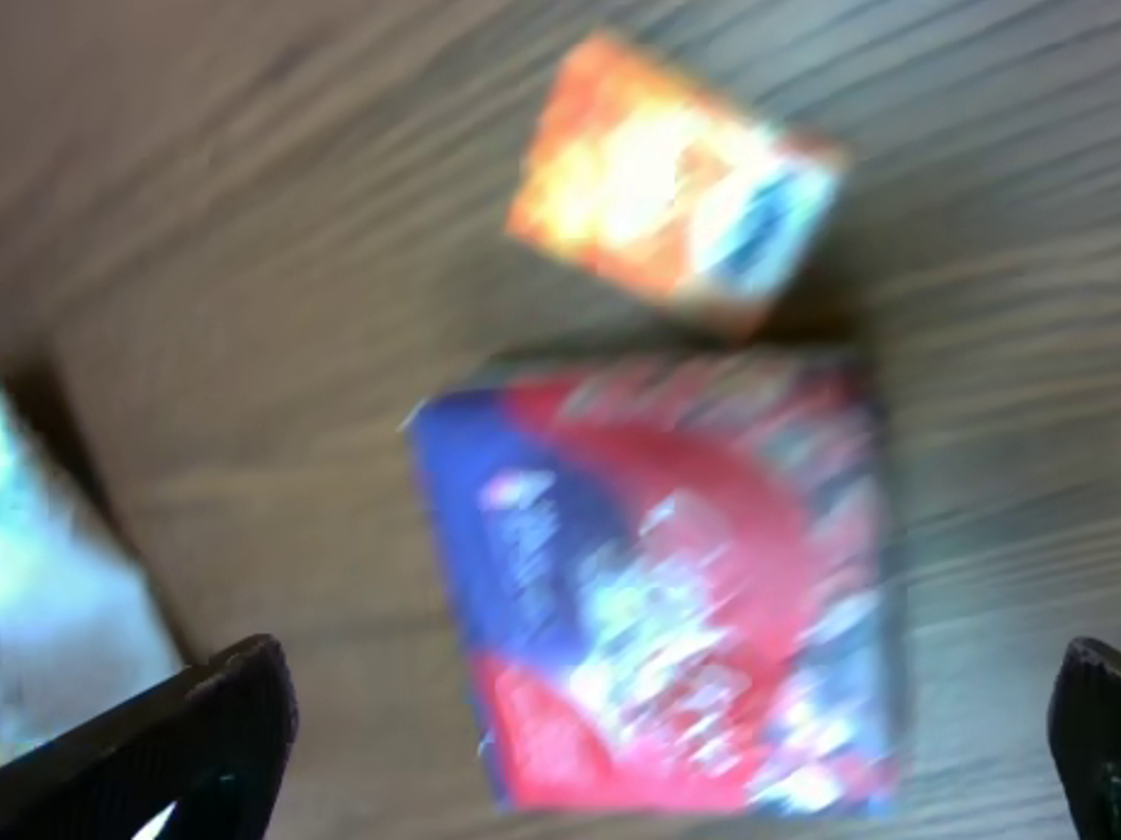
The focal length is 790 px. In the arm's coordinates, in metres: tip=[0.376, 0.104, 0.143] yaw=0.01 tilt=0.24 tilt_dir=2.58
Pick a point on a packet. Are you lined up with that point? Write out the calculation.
Packet: at (651, 484)
Going straight down, the gripper lands at: (749, 433)
Error right in the image ≈ -0.022 m
Error up in the image ≈ -0.015 m
Image right, in the arm's axes = (cos(yaw), sin(yaw)) = (cos(0.01), sin(0.01)) = (1.000, 0.010)
Image up, in the arm's axes = (-sin(yaw), cos(yaw)) = (-0.010, 1.000)
Move = error right · image right + error up · image up = -0.022 · (1.000, 0.010) + (-0.015) · (-0.010, 1.000) = (-0.022, -0.015) m
Goal = tip + move = (0.376, 0.104) + (-0.022, -0.015) = (0.354, 0.089) m
Distance to move = √((-0.022)² + (-0.015)²) = 0.027 m
Lined up (within 0.02 m)? 0.027 ≥ 0.02, so no
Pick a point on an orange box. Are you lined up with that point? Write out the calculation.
Orange box: at (678, 195)
Going straight down, the gripper lands at: (749, 433)
Error right in the image ≈ -0.024 m
Error up in the image ≈ 0.051 m
Image right, in the arm's axes = (cos(yaw), sin(yaw)) = (cos(0.01), sin(0.01)) = (1.000, 0.010)
Image up, in the arm's axes = (-sin(yaw), cos(yaw)) = (-0.010, 1.000)
Move = error right · image right + error up · image up = -0.024 · (1.000, 0.010) + 0.051 · (-0.010, 1.000) = (-0.025, 0.051) m
Goal = tip + move = (0.376, 0.104) + (-0.025, 0.051) = (0.351, 0.155) m
Distance to move = √((-0.025)² + 0.051²) = 0.057 m
Lined up (within 0.02 m)? 0.057 ≥ 0.02, so no
